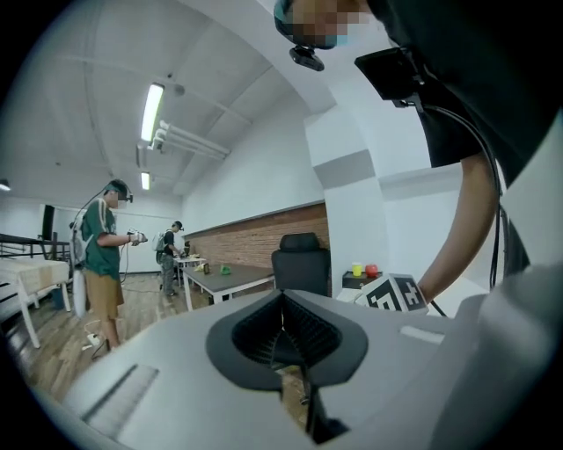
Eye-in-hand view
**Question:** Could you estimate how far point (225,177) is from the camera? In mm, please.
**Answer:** That's 2271 mm.

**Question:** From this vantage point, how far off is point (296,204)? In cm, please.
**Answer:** It's about 128.3 cm away.

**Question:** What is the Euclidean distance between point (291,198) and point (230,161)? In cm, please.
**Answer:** 161.0 cm or so.

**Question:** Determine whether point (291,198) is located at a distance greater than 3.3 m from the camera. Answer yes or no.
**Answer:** no

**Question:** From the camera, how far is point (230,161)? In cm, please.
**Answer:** The camera is 221.7 cm from point (230,161).

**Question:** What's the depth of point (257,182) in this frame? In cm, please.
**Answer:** Roughly 168.7 cm from the viewpoint.

